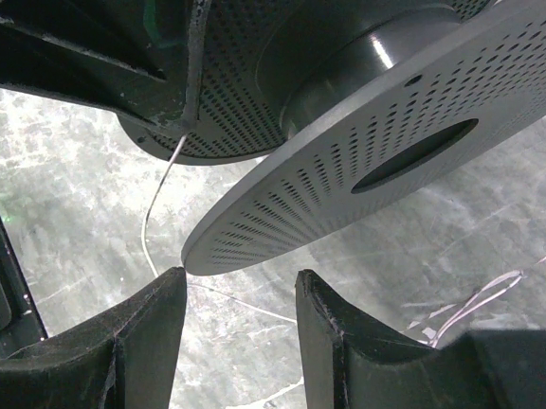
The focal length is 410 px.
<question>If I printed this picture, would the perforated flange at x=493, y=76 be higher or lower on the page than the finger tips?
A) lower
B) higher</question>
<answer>B) higher</answer>
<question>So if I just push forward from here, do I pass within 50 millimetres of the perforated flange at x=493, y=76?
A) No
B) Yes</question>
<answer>A) No</answer>
